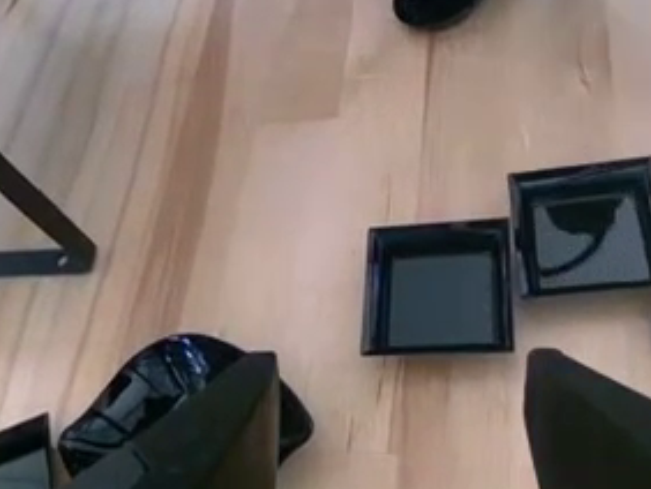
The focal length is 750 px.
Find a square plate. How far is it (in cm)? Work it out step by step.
Location: (439, 301)
Edge pixels: (366, 289), (509, 285)
Size in pixels = sqrt((509 - 366)^2 + (289 - 285)^2) = 143 px
True size: about 6.1 cm
Distance = focal length * true size / size in pixels = 750 * 6.1 / 143 = 32.0 cm
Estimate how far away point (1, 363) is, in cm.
37.5
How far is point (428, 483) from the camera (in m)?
0.29
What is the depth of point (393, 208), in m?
0.36
